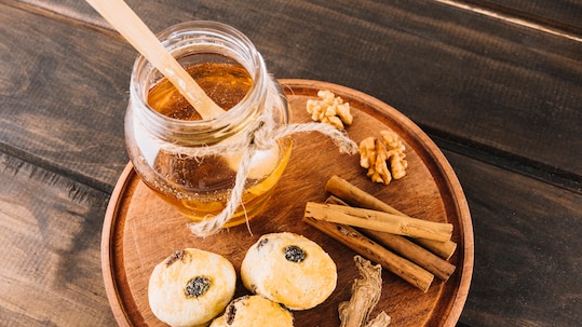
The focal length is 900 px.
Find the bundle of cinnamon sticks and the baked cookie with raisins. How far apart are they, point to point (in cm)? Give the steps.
Bundle of cinnamon sticks: at (384, 233), depth ≈ 49.9 cm
Baked cookie with raisins: at (289, 270), depth ≈ 46.5 cm
Offset in the image plane ≈ 5.8 cm
Depth offset = 49.9 - 46.5 = 3.4 cm
Straight-line distance = √(offset in the image plane² + depth offset²) = √(5.8² + 3.4²) = 6.7 cm
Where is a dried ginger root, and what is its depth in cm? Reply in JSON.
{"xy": [350, 326], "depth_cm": 47.6}
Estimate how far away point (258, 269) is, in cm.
47.1
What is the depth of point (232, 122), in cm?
43.6
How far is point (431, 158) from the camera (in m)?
0.53
